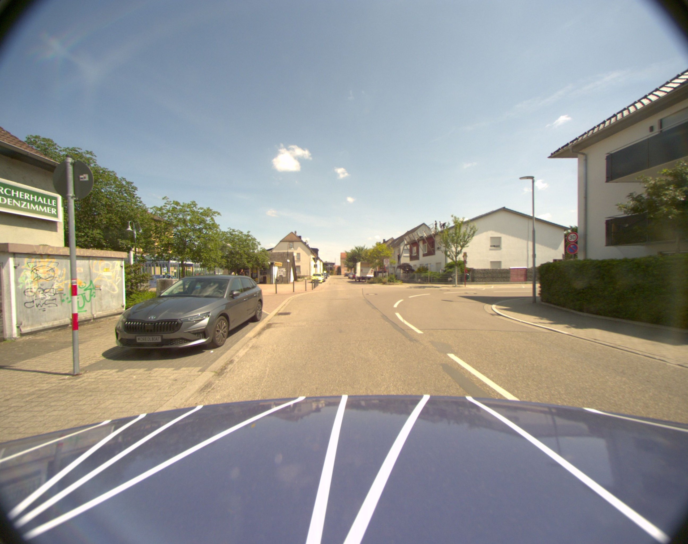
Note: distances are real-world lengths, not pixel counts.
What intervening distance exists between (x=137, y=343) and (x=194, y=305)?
3.98 feet

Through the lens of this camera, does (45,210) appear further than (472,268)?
No

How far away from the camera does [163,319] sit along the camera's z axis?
4334 mm

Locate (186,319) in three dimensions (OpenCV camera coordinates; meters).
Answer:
(-2.93, 0.82, 4.45)

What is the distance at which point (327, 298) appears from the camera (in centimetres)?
1455

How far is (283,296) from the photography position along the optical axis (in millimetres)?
15347

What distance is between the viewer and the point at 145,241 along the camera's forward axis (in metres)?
18.0

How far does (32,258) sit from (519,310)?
15674 mm

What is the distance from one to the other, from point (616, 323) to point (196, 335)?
1137cm

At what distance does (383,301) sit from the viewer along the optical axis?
1314cm

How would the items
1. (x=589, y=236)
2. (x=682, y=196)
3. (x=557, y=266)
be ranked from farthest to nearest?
1. (x=589, y=236)
2. (x=557, y=266)
3. (x=682, y=196)

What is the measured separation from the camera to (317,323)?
25.6 feet

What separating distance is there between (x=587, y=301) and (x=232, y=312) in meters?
11.2

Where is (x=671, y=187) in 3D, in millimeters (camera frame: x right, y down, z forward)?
(9155, -2448, 6774)

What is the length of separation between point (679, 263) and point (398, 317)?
7.15 meters

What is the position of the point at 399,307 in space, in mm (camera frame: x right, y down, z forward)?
(2429, 1474, 10780)

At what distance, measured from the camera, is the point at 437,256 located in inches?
1225

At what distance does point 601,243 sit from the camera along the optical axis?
12.3 metres

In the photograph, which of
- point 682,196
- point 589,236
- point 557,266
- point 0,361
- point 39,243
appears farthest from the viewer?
point 589,236

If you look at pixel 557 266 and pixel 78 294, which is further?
pixel 557 266

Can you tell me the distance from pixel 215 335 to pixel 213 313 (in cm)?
44

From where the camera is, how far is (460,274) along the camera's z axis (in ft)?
86.5

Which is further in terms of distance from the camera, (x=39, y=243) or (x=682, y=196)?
(x=39, y=243)
